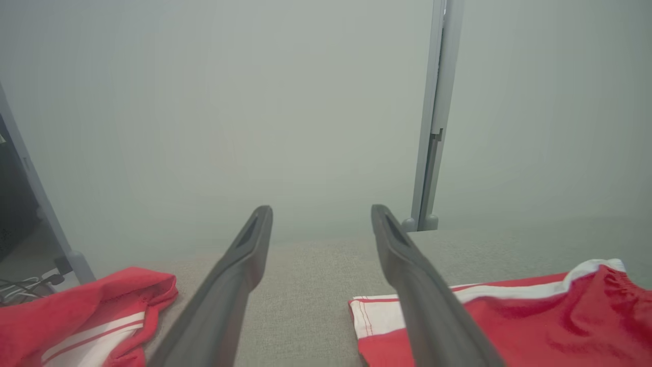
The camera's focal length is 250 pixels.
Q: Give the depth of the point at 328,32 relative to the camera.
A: That's 54.5 cm.
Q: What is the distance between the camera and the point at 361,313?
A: It's 26.1 cm away.
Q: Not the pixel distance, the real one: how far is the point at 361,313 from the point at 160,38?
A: Around 63.4 cm.
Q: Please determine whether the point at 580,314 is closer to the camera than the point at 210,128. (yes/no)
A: yes
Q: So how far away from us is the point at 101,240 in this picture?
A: 64.6 cm.
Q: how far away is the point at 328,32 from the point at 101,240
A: My estimate is 77.9 cm.
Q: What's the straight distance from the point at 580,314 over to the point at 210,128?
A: About 68.4 cm.
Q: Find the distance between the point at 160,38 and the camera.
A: About 50.1 cm.
